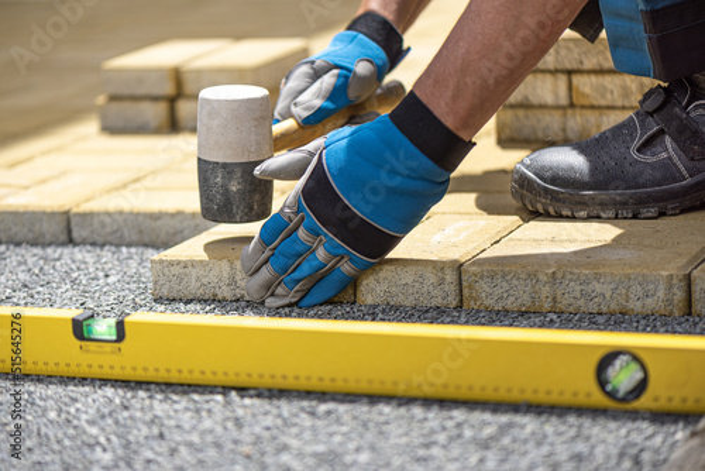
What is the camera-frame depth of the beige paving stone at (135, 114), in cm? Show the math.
Edges: (99, 116), (172, 116)
True size parallel to the image plane ≈ 34.2 cm
Size in pixels = 172 - 99 = 73 px
Focal length ≈ 1580 px
Depth = focal length × true size / size in pixels = 1580 × 34.2 / 73 = 740.2 cm
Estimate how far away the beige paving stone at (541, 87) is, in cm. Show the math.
Edges: (506, 102), (570, 102)
True size parallel to the image plane ≈ 23.5 cm
Size in pixels = 570 - 506 = 64 px
Depth = focal length × true size / size in pixels = 1580 × 23.5 / 64 = 580.2 cm
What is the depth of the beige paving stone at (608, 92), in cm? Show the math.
Edges: (570, 83), (656, 83)
True size parallel to the image plane ≈ 30.7 cm
Size in pixels = 656 - 570 = 86 px
Depth = focal length × true size / size in pixels = 1580 × 30.7 / 86 = 564.0 cm
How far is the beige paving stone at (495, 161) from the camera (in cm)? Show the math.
Edges: (449, 192), (531, 150)
True size parallel to the image plane ≈ 32.2 cm
Size in pixels = √((531 - 449)² + (192 - 150)²) = 92 px
Depth = focal length × true size / size in pixels = 1580 × 32.2 / 92 = 553.0 cm
